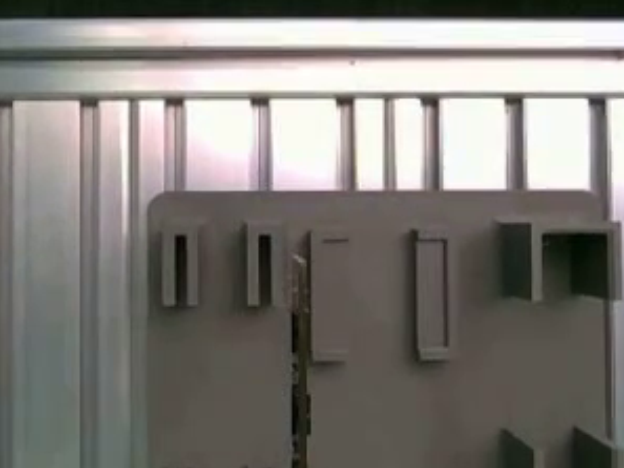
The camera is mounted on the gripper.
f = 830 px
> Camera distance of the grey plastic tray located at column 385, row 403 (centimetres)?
About 38.3 cm from the camera.
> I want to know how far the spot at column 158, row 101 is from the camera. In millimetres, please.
Maybe 379 mm.
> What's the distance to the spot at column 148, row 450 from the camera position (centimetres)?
Somewhere near 37.5 cm.
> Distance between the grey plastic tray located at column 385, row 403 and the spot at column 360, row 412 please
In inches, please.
Somewhere around 0.5 in.
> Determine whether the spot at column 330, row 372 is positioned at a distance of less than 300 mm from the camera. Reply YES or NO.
NO
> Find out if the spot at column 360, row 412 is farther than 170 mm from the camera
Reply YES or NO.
YES
